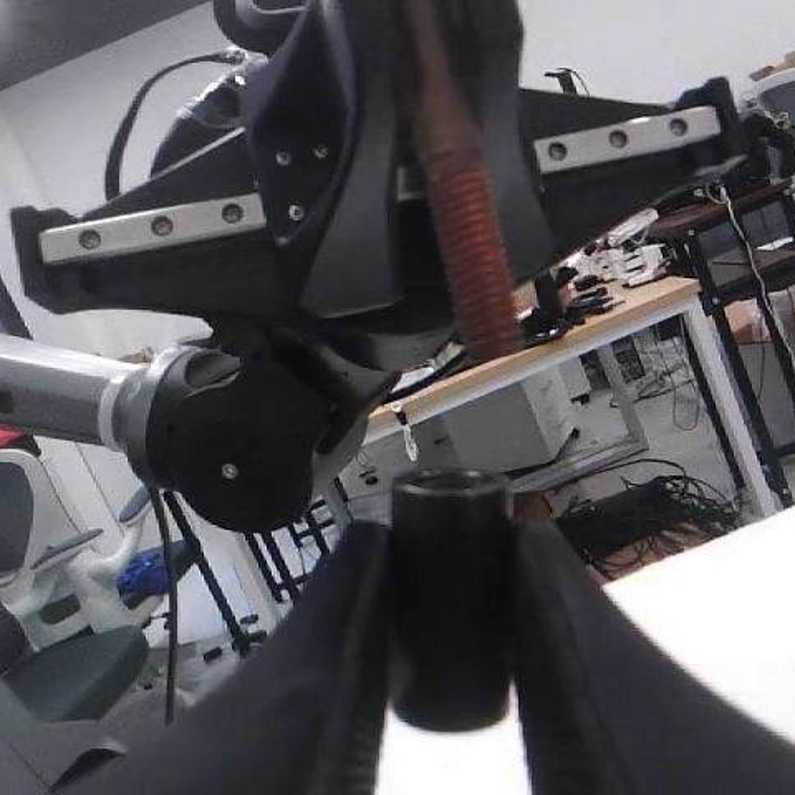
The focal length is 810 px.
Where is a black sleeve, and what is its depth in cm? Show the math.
Pixel: (448, 615)
Opposite edges: (452, 469), (452, 731)
Size in the image = 731 - 469 = 262 px
Actual size: about 3.4 cm
Distance = focal length * actual size / size in the image = 810 * 3.4 / 262 = 10.5 cm
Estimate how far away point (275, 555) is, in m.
2.730
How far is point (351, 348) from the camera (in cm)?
21.2
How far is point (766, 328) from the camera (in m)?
2.240
